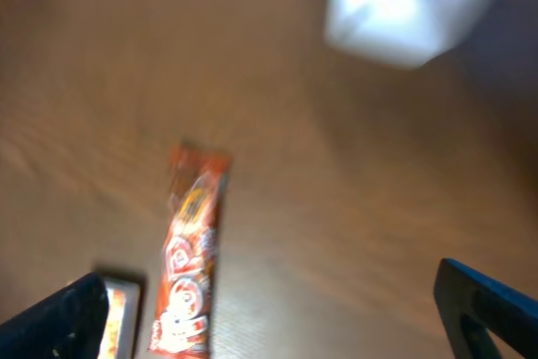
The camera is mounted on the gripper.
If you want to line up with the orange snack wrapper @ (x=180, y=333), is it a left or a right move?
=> For the orange snack wrapper @ (x=180, y=333), it's left.
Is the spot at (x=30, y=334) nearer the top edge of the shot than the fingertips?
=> No.
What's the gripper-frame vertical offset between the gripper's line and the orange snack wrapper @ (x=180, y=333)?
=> Go 155 mm down.
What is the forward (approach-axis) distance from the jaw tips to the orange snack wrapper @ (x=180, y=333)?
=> I'd say 116 mm.
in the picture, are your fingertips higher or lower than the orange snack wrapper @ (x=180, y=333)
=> In the picture, the fingertips appear higher than the orange snack wrapper @ (x=180, y=333).
